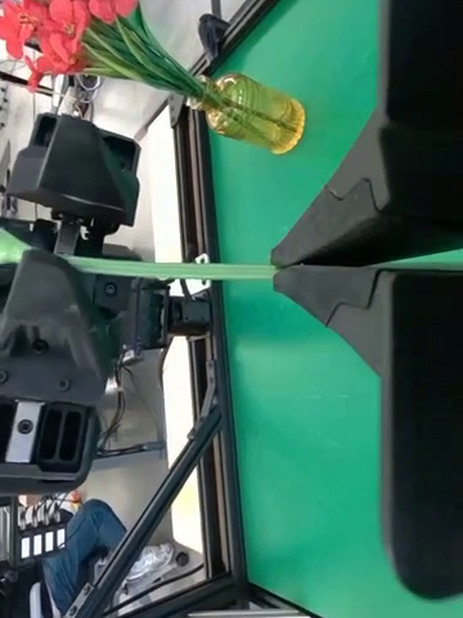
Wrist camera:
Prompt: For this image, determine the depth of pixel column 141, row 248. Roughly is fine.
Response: 266 centimetres

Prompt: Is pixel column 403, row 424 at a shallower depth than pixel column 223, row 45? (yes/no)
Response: yes

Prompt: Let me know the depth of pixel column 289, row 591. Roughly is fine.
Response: 48 centimetres

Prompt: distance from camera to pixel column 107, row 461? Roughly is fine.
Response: 177 centimetres

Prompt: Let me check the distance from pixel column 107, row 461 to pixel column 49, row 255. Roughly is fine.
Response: 182 centimetres

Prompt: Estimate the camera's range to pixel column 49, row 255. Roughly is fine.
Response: 14 centimetres

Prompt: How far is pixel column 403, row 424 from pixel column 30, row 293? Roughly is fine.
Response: 14 centimetres

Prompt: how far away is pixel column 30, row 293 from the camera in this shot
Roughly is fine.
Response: 15 centimetres

